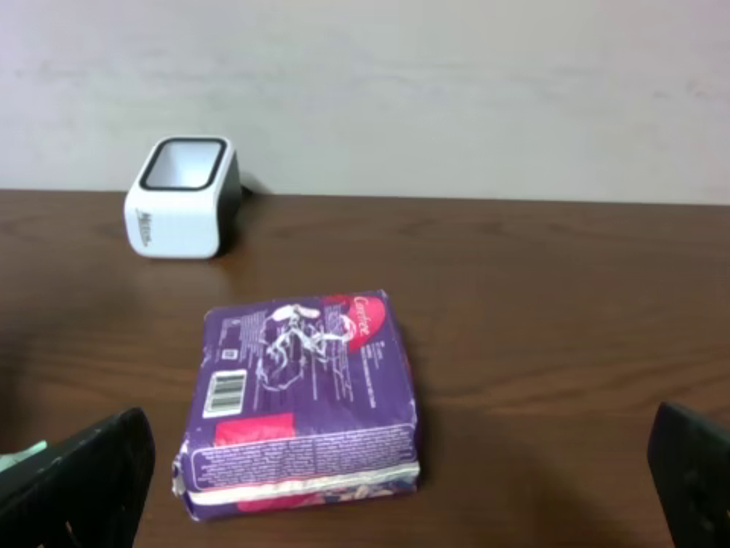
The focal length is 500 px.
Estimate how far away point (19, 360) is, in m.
0.35
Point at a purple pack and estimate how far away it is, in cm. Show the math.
Location: (306, 398)
Endpoints: (188, 417), (413, 387)
Apparent span = sqrt((413 - 188)**2 + (417 - 387)**2) = 227 px
Physical span ~ 10.8 cm
Depth = focal length * physical span / apparent span = 500 * 10.8 / 227 = 23.8 cm
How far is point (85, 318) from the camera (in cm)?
39.5
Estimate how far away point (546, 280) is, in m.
0.44
